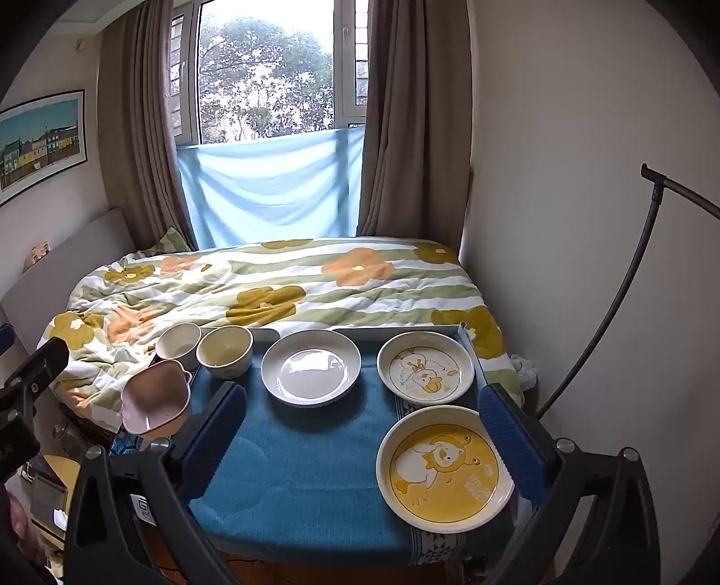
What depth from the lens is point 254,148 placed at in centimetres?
131.7

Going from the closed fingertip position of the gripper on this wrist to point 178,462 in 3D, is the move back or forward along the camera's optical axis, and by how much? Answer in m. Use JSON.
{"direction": "back", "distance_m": 0.073}

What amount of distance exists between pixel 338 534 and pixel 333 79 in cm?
178.7

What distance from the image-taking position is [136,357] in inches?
28.45

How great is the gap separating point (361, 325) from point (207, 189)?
1346mm

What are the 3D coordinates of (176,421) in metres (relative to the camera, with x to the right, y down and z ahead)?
(-0.282, 0.175, 0.326)

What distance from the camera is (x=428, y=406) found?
410 millimetres

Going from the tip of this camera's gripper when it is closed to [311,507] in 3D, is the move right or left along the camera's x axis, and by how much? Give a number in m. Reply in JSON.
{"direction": "left", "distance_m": 0.066}

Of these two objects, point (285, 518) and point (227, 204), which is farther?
point (227, 204)

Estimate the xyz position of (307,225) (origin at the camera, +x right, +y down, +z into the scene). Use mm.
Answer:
(-326, -492, 1603)

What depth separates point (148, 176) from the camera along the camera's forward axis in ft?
3.807

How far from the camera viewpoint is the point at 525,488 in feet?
0.209

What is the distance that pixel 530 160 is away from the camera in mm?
722

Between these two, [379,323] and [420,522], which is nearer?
[420,522]

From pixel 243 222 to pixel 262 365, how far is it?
1.382 meters

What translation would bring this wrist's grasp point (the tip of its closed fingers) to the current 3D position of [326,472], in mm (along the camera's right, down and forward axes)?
(-49, 195, 207)

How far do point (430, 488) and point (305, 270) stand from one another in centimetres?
98.6

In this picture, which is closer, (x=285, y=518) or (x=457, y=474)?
(x=285, y=518)

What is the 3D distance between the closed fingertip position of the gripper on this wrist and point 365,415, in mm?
319

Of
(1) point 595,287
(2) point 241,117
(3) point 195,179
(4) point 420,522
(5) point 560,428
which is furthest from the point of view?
(3) point 195,179

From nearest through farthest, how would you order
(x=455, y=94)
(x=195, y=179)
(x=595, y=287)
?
(x=595, y=287)
(x=455, y=94)
(x=195, y=179)

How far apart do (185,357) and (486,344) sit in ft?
2.559

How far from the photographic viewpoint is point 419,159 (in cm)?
124.5

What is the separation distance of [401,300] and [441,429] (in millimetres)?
656

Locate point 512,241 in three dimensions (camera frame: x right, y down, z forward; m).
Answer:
(0.583, -0.250, 0.928)

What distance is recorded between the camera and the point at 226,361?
499 mm

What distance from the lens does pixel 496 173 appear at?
0.968 m
